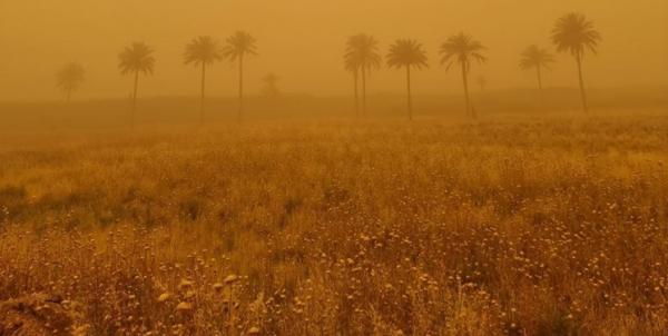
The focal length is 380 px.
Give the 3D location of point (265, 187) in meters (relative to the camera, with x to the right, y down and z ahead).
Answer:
(-1.55, 0.44, 8.63)

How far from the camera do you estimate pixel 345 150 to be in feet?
45.0

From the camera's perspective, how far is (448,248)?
4719 millimetres

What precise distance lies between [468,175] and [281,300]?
5.96 metres

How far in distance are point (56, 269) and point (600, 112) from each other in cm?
4629

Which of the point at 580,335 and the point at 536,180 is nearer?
the point at 580,335

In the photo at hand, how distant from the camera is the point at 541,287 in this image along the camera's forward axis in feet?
12.6

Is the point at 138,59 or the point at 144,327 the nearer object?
the point at 144,327

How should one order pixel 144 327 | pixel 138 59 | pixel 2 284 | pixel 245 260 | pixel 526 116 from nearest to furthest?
pixel 144 327 < pixel 2 284 < pixel 245 260 < pixel 526 116 < pixel 138 59

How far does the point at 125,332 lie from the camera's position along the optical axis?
3252 mm

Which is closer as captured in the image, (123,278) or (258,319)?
(258,319)

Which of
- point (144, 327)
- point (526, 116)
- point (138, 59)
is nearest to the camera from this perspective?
point (144, 327)

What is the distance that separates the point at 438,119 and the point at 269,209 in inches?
1479

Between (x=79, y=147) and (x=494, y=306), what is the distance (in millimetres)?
22854

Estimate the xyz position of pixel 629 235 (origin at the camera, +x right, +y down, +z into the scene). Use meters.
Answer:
(3.80, 0.86, 4.91)

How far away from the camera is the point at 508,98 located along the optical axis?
71938 mm

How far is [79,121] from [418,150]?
204 ft

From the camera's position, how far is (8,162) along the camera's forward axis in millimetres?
13906

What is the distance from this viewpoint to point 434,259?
14.8 ft

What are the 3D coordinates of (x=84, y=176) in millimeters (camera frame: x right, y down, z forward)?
(-6710, 224, 10266)

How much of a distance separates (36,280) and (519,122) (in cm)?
2863

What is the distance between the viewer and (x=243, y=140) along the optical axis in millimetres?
20172

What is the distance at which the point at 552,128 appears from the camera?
68.3 ft
